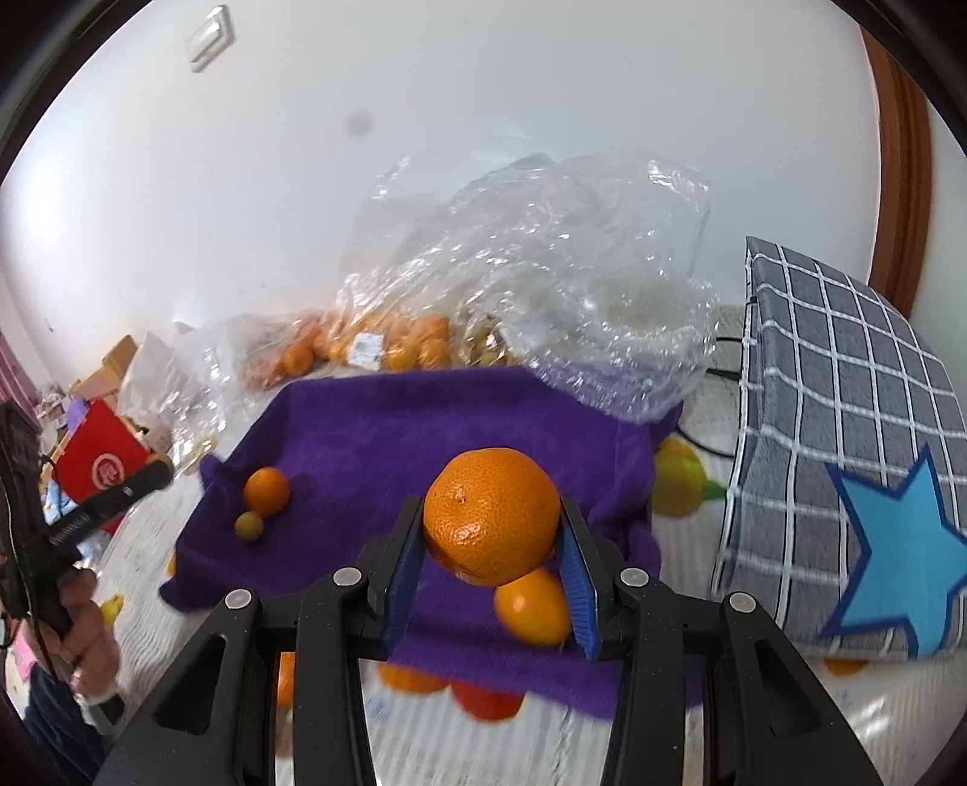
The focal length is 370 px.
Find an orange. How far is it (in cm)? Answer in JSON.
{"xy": [491, 508], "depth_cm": 9.6}
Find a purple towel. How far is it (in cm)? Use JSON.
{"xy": [364, 443], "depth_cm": 30.3}
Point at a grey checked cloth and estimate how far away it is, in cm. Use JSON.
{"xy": [807, 375], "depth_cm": 19.0}
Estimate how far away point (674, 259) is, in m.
0.197
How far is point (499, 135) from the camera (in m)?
0.301
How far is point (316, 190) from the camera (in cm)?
36.6
